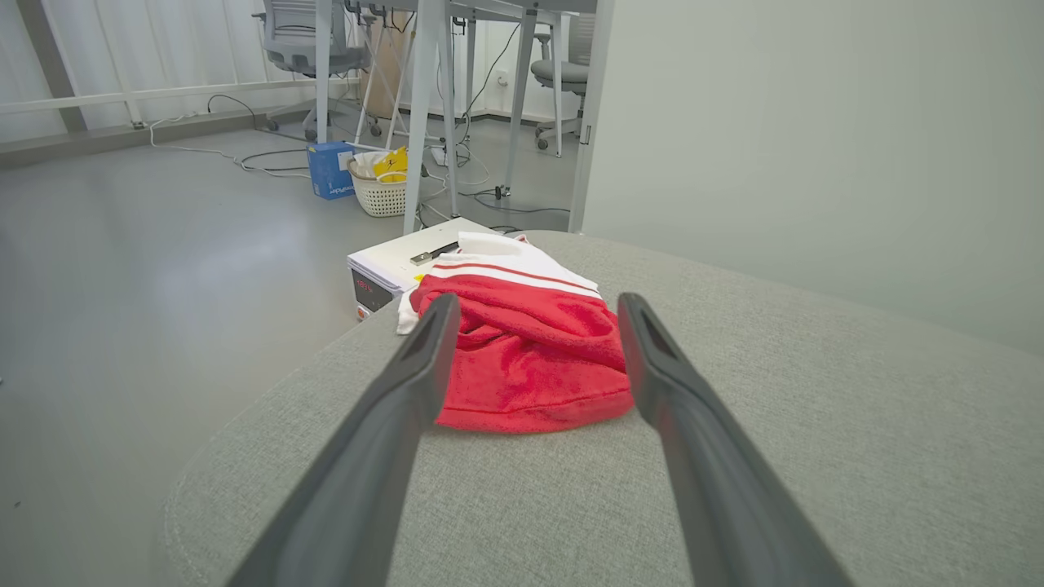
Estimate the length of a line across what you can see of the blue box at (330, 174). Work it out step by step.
Actual size ≈ 21.9 cm
Edge pixels: (330, 142), (331, 199)
Size in the image = √((331 − 330)² + (199 − 142)²) = 57 px
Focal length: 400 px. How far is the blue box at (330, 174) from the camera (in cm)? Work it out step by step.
Depth = focal length × actual size / size in the image = 400 × 21.9 / 57 = 153.7 cm
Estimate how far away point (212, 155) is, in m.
2.099
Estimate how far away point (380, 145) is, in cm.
233.0
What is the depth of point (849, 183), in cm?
56.5
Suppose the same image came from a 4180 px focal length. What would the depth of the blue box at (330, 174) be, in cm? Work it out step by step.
Depth = focal length × actual size / size in the image = 4180 × 21.9 / 57 = 1606.0 cm
